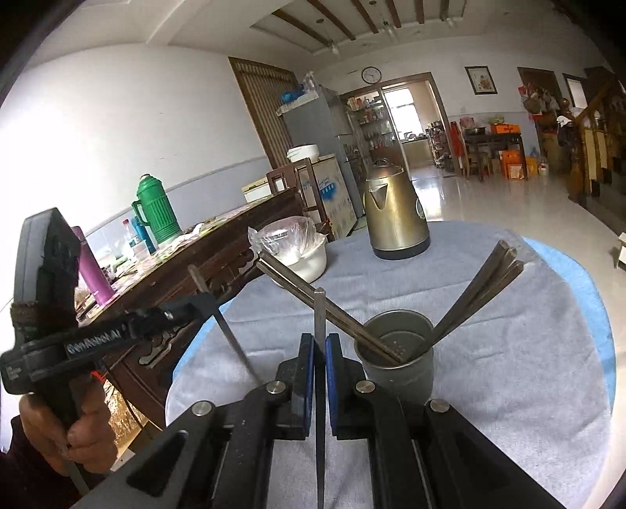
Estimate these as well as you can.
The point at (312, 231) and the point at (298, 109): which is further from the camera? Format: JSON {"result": "point at (298, 109)"}
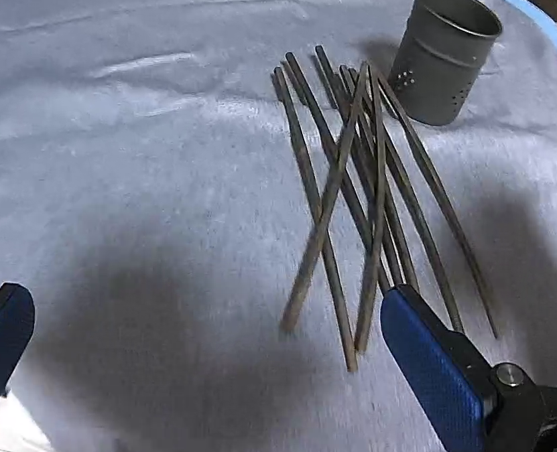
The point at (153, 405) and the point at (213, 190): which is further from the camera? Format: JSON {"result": "point at (213, 190)"}
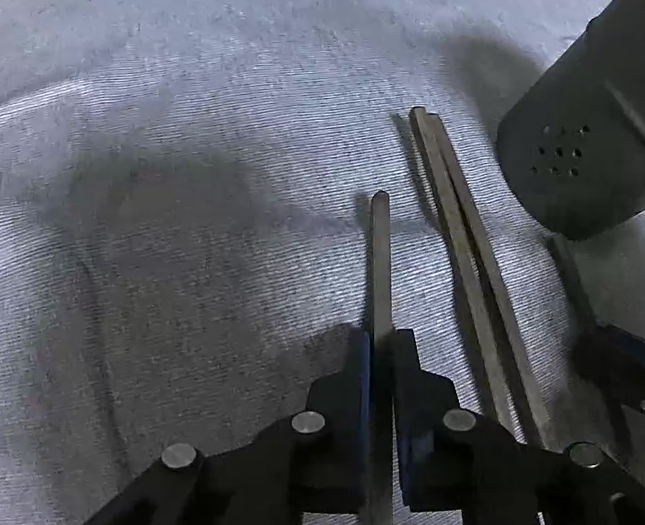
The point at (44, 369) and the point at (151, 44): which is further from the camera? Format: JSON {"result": "point at (151, 44)"}
